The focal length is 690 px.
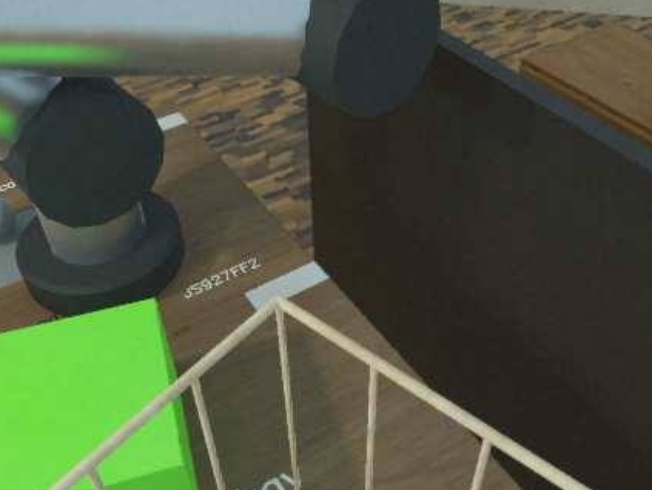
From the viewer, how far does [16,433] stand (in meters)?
0.371

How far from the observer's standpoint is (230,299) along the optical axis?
549mm

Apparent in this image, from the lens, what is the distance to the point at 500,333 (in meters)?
0.718

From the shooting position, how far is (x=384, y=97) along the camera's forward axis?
0.482 m

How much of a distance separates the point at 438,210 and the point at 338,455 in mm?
344

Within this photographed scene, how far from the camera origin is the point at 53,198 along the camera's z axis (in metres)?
0.451

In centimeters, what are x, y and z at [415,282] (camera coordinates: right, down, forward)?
(10.7, 4.5, 83.1)

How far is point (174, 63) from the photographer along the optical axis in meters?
0.423

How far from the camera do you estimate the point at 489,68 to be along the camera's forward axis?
585 millimetres

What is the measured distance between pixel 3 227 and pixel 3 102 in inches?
7.98

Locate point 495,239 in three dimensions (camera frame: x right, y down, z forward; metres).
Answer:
(0.161, -0.005, 0.662)

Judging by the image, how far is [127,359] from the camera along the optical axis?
0.406 m

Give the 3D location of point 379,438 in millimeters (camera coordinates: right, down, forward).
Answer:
(36, 127, 458)

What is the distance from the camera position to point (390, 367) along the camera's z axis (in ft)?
0.896
